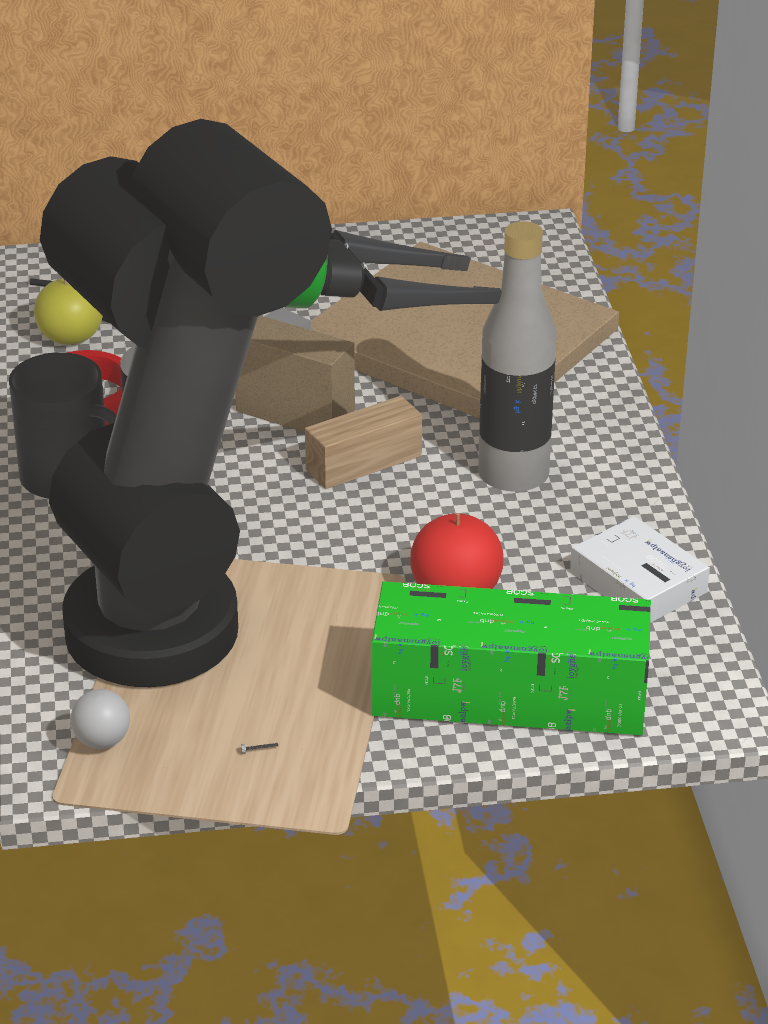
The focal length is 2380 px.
**Determine whether point (46, 690) is positioned at a distance of less than 12 feet from the camera.
(A) Yes
(B) No**
A

**What's the z-distance of the bottle at (518, 370) from the camera?
(A) 3 feet
(B) 2 feet
(C) 6 feet
(D) 12 feet**
C

**For the box at (296, 375) and the ball at (100, 719), how much farther from the camera is the first? No need to be exact.**
1 foot

**quick check: point (491, 369) or point (707, 533) closer to cam?
(A) point (491, 369)
(B) point (707, 533)**
A

**If I'm looking through this camera, how far away is point (154, 172)?
(A) 3 feet
(B) 5 feet**
B

